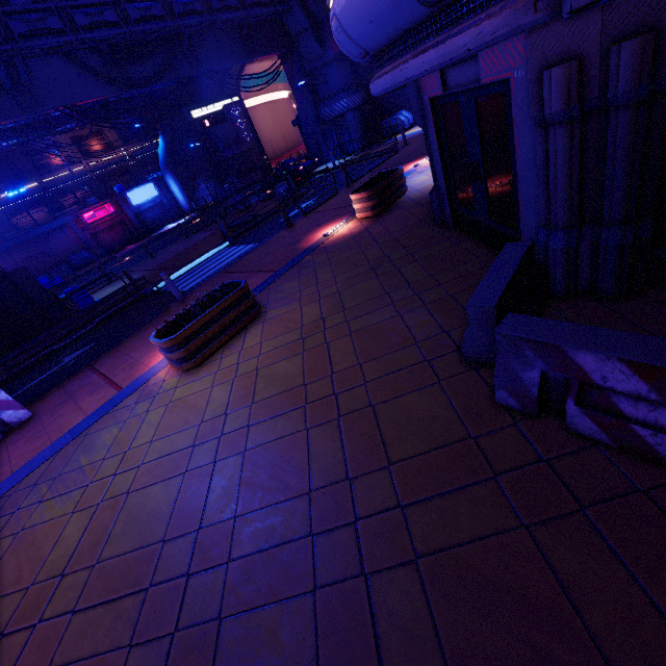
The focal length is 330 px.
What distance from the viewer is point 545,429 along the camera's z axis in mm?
3137

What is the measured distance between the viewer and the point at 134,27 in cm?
1572

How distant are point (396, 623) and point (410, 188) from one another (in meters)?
12.0

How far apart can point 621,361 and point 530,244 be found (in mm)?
2194

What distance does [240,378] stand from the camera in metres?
5.83

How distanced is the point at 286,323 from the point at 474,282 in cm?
363

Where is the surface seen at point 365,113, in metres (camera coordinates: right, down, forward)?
(2.56, -17.11, 26.02)

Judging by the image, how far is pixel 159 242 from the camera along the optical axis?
28109 mm

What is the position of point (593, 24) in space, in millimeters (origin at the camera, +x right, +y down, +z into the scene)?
(2313, -2738, 2955)

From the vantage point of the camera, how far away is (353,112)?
81.7 ft

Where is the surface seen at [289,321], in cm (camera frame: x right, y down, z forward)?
(-90, -25, 693)

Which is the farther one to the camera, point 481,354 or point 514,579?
point 481,354

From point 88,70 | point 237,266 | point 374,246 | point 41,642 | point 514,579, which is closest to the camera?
point 514,579

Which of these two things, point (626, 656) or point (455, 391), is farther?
point (455, 391)

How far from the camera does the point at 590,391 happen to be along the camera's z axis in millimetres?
2770

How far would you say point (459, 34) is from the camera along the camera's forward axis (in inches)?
130

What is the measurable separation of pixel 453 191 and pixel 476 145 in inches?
66.0

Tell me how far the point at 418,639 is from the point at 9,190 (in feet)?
67.2

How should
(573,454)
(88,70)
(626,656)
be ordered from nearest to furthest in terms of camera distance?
1. (626,656)
2. (573,454)
3. (88,70)

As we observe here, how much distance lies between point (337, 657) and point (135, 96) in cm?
4337

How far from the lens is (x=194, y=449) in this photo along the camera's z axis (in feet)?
15.6

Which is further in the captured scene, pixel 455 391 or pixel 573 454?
pixel 455 391

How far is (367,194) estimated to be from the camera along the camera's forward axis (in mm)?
10211
